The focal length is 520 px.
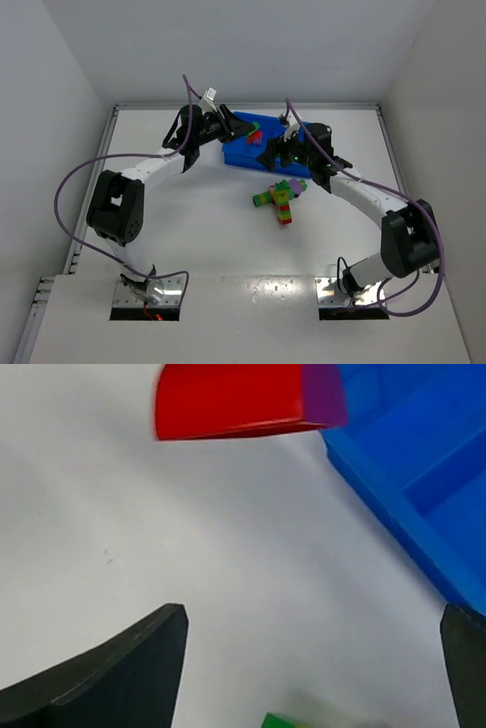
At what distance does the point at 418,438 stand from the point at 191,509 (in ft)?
0.577

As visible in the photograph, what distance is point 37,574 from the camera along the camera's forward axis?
0.438 meters

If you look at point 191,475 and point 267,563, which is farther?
point 191,475

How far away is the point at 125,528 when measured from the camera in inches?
16.63

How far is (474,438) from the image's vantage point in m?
0.283

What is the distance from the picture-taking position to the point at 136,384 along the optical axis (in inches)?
18.53

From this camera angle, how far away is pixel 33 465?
48.0cm

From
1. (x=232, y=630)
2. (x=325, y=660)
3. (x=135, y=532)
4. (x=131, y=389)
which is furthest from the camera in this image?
(x=131, y=389)

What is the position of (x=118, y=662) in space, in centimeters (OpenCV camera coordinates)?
(-2.4, 2.3, 10.6)

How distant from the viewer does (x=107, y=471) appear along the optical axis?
449mm

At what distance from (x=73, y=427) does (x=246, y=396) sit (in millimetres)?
405

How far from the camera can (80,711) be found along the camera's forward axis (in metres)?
0.089

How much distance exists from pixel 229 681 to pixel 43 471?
10.04 inches

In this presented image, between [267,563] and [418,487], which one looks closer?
[418,487]

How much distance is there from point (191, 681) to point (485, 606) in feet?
0.677

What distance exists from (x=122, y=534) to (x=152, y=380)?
0.143m

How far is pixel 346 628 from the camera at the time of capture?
332 mm

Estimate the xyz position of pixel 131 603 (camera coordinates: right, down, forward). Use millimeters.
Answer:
(-80, 42, 398)

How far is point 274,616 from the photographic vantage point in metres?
0.353

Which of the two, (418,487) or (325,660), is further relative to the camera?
(325,660)

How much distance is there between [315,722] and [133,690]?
232mm

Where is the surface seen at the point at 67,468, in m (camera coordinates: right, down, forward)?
(-0.146, -0.065, 0.465)

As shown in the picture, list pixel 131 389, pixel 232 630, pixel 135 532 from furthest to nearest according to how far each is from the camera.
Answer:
pixel 131 389 → pixel 135 532 → pixel 232 630
